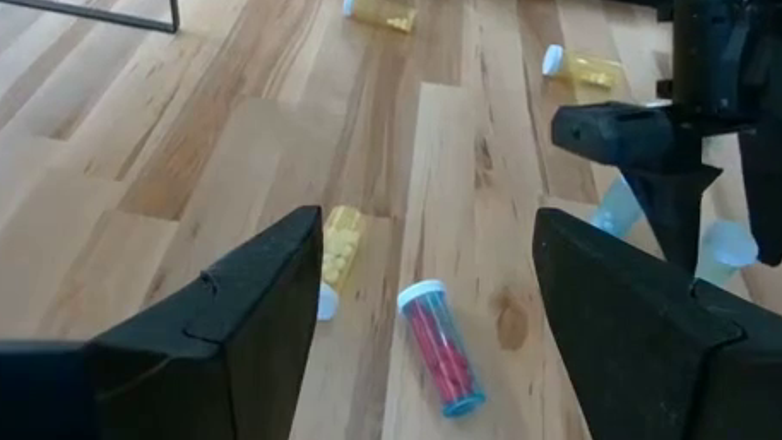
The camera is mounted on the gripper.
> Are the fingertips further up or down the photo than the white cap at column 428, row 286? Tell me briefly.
In the photo, the fingertips appear further up.
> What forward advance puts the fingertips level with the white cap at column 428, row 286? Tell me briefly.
5.8 inches along the approach axis.
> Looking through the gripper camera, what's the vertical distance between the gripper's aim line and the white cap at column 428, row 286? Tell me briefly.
Estimate: 4.5 inches down.
